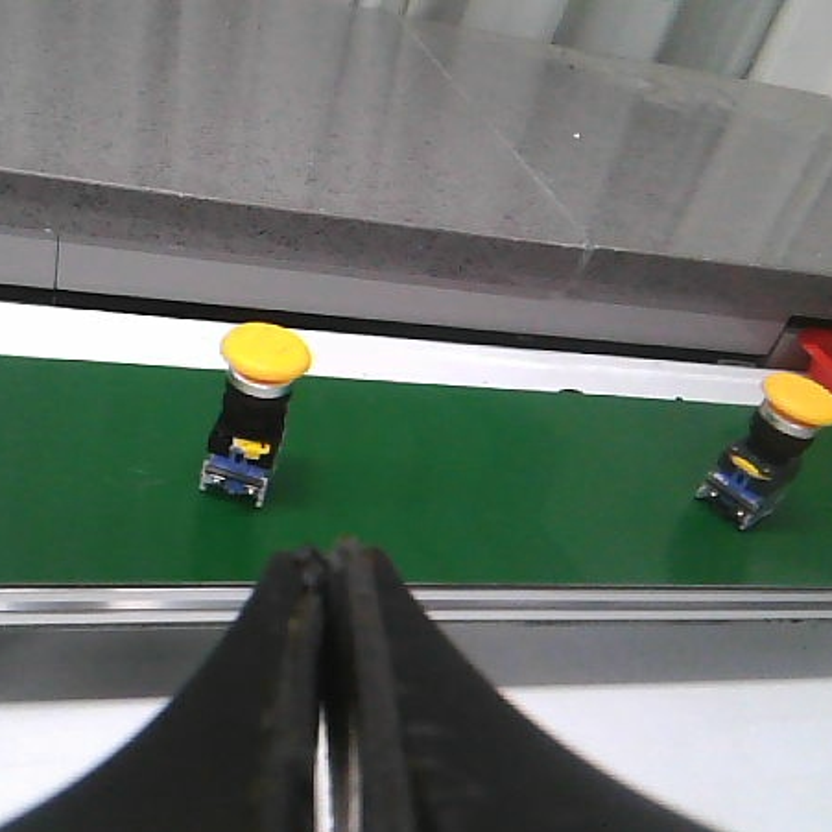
> will need to grip the yellow button at <264, 351>, how wide is it
(Unit: cm) Answer in JSON.
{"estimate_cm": 3.6}
